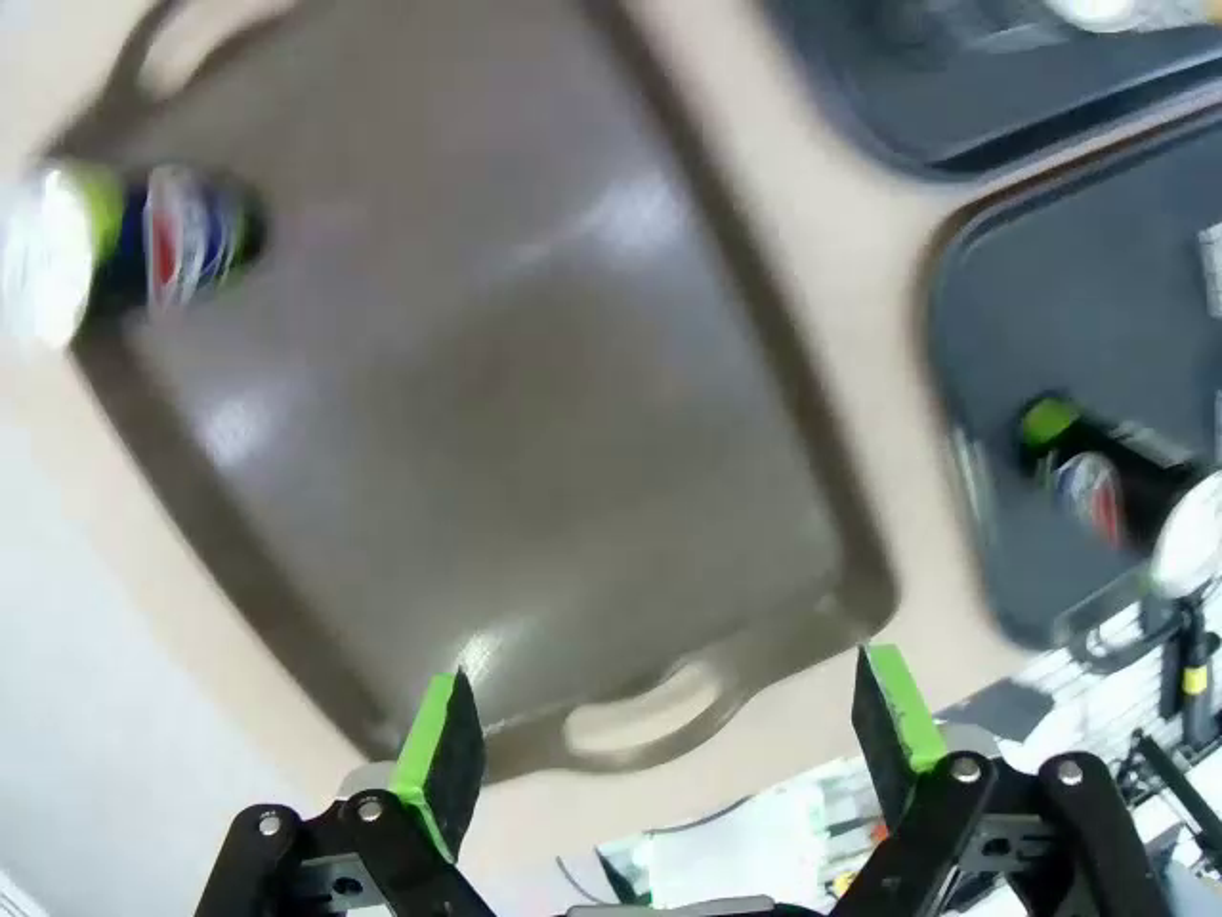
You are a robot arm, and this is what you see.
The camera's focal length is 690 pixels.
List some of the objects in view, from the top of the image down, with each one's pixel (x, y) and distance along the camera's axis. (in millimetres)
- dark gray tray: [970, 113]; 244 mm
- pepsi can: [81, 243]; 139 mm
- dark gray tray: [1089, 283]; 274 mm
- dark gray tray: [506, 388]; 281 mm
- pepsi can: [1135, 488]; 216 mm

